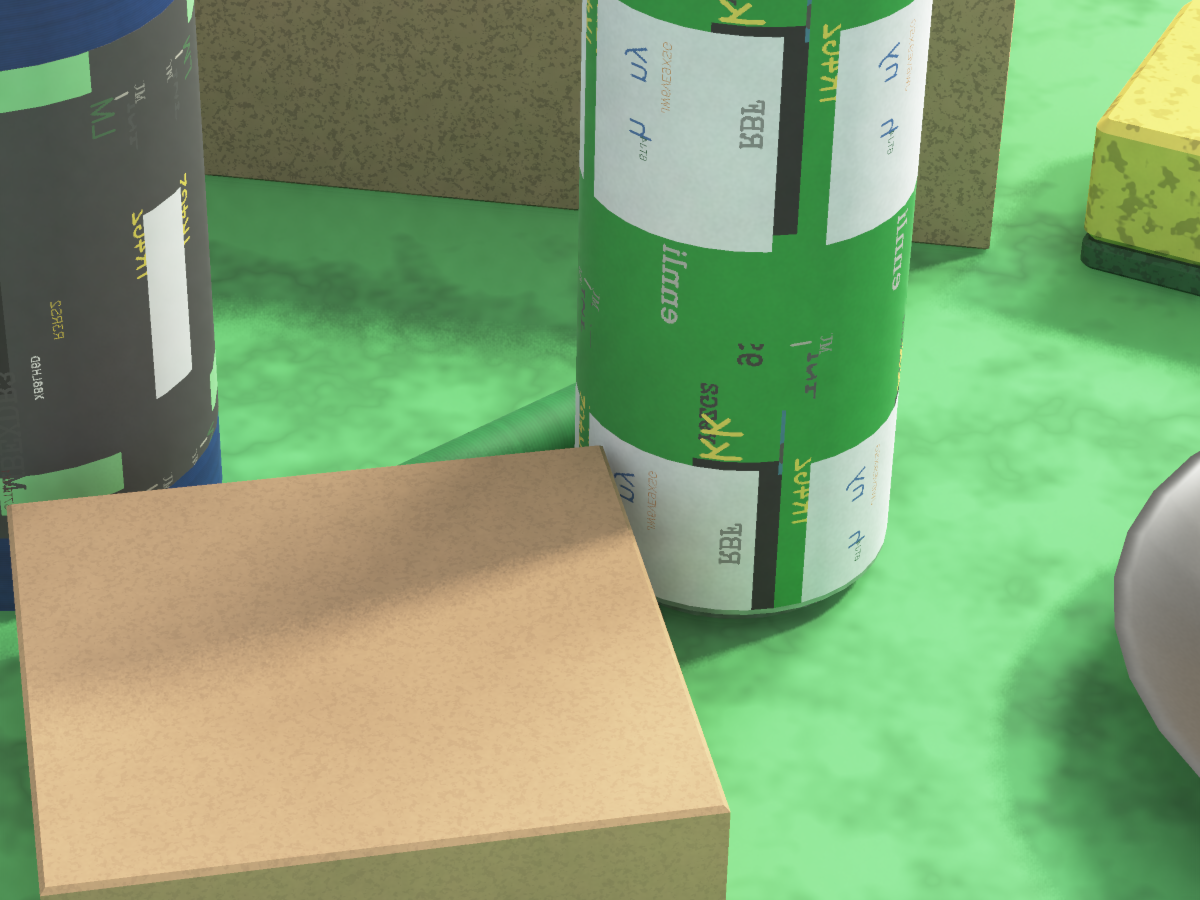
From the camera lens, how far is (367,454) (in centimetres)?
56.8

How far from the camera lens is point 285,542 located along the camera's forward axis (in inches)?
19.52

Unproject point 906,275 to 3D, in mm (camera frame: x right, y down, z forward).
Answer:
(49, -28, 511)

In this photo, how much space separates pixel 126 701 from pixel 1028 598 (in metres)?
0.16

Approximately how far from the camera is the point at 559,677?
0.47 meters

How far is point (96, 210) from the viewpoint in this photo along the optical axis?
1.621 feet

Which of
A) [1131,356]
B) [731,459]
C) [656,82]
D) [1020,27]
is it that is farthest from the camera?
[1020,27]

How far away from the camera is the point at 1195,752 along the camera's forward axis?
47.6 centimetres

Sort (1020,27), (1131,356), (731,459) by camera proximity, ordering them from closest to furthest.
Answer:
(731,459)
(1131,356)
(1020,27)

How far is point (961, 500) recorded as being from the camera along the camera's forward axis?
0.56m

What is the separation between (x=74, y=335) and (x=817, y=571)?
12.5 cm

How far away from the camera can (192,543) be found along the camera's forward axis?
495 mm

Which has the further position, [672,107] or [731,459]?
[731,459]

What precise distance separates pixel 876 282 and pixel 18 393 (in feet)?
0.44

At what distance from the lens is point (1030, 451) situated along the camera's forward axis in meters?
0.57

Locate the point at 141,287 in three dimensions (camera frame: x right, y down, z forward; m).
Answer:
(-0.072, -0.026, 0.508)

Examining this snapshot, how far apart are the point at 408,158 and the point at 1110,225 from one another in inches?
5.41

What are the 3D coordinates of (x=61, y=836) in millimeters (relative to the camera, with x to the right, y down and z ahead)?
(-74, 53, 440)

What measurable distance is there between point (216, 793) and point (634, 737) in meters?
0.06

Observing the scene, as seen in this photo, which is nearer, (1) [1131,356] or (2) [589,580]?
(2) [589,580]

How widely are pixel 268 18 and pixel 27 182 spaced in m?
0.14

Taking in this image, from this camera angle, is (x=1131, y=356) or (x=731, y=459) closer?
(x=731, y=459)

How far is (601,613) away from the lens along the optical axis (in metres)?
0.48
